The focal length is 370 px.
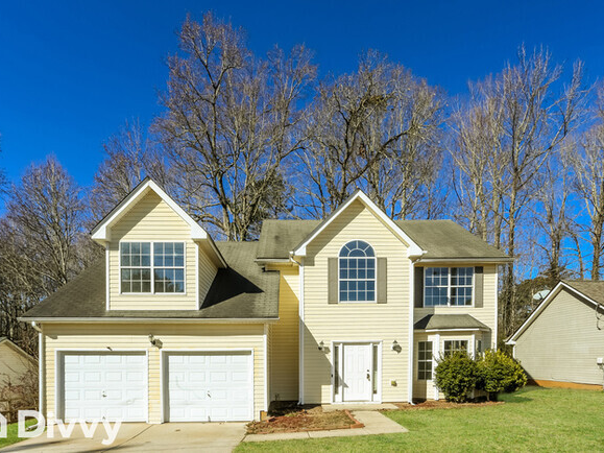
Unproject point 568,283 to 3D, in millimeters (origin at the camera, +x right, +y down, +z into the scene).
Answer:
(12632, 2693, 17593)

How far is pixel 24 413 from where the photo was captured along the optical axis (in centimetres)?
1285

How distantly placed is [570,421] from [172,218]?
1223 centimetres

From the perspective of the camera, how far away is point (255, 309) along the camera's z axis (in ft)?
36.9

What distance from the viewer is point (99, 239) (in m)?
11.0

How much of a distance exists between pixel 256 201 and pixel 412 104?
1269 cm

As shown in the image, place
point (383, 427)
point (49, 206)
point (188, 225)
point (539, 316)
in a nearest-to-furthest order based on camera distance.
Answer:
point (383, 427), point (188, 225), point (539, 316), point (49, 206)

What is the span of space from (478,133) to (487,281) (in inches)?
570

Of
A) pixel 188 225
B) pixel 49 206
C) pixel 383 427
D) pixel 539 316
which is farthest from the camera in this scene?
pixel 49 206

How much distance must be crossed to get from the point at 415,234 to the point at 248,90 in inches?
553

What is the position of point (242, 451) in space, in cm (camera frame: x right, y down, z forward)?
(-128, 485, 808)

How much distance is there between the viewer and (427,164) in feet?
85.4

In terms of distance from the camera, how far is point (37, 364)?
56.1 ft

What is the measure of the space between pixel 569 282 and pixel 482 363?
28.8ft

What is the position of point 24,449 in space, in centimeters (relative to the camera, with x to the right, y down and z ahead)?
(-644, 516, 876)

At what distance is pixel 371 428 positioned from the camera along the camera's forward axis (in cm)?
956

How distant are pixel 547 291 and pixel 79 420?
21.5 m

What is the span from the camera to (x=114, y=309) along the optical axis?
11.1 meters

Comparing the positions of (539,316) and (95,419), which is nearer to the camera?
(95,419)

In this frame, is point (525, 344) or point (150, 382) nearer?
point (150, 382)

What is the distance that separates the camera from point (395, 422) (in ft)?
33.1

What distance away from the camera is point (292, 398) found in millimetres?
13242

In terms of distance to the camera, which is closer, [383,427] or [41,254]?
[383,427]
